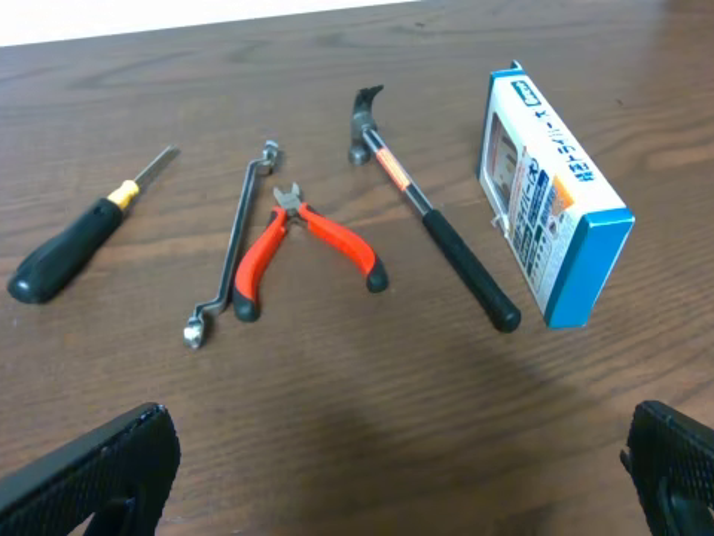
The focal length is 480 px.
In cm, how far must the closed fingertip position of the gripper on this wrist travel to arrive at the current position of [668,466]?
4.9

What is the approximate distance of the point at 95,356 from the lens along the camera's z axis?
0.25m

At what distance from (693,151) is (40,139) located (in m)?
0.50

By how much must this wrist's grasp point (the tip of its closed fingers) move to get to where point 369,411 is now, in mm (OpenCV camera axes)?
(-1, 32, 128)

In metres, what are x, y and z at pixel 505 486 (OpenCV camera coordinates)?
(0.062, 0.091, 0.197)

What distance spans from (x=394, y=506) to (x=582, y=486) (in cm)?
7.9

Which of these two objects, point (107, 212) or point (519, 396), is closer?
point (519, 396)

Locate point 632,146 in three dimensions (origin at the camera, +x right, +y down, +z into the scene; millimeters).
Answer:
(207, -91, 345)

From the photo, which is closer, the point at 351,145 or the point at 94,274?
the point at 94,274

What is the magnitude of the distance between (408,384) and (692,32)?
1.637ft

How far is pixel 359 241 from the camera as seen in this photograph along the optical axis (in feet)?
0.92

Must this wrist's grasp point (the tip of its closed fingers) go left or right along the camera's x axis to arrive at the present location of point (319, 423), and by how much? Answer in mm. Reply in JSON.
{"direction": "left", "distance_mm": 24}

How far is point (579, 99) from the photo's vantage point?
39.3cm

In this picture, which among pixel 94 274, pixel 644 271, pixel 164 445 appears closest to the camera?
pixel 164 445

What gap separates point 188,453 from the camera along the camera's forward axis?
8.49 inches

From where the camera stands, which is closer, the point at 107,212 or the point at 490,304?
the point at 490,304

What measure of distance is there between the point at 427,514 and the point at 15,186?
344mm

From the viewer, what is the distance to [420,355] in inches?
9.46

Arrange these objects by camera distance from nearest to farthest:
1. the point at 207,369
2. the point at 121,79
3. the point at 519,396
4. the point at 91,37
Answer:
the point at 519,396
the point at 207,369
the point at 121,79
the point at 91,37

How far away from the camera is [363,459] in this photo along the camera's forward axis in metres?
0.21

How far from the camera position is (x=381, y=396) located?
0.23m

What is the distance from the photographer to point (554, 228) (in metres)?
0.22

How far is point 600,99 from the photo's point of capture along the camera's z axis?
391 millimetres

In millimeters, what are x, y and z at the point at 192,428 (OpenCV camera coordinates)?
(-74, 72, 223)

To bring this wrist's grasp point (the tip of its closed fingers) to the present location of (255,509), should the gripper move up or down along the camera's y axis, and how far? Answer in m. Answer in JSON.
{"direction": "down", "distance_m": 0.063}

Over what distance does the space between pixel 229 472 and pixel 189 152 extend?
0.24m
